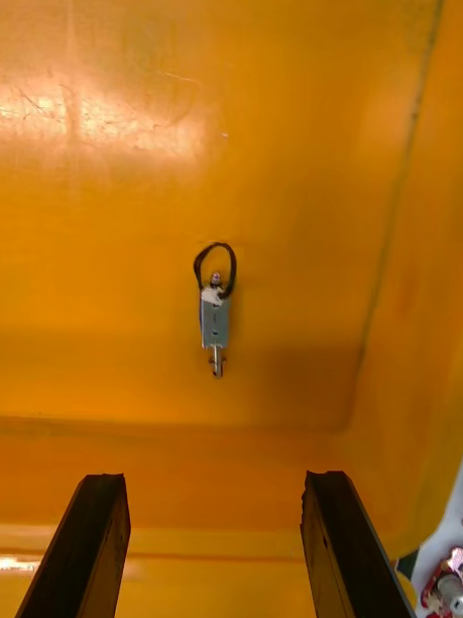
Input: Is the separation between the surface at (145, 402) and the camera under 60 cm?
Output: yes
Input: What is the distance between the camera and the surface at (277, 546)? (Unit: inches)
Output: approximately 7.0 in
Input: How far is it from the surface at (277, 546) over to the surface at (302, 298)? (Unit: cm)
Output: approximately 11.6 cm
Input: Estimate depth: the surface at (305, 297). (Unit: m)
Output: approximately 0.206 m
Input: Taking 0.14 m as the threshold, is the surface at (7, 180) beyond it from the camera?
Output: yes
